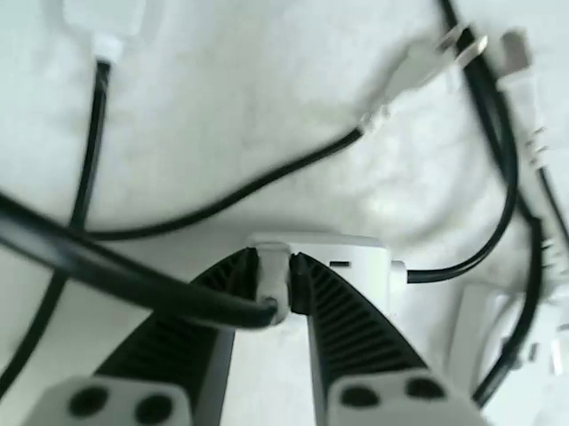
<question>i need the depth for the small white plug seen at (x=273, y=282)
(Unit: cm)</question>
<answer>12.4 cm</answer>
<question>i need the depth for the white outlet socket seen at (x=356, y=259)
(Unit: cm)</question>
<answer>14.3 cm</answer>
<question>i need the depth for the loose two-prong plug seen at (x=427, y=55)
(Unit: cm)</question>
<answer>16.7 cm</answer>
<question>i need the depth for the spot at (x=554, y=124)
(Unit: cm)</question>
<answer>17.4 cm</answer>
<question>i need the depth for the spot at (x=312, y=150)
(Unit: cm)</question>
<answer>16.0 cm</answer>
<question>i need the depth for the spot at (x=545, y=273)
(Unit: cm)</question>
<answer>16.6 cm</answer>
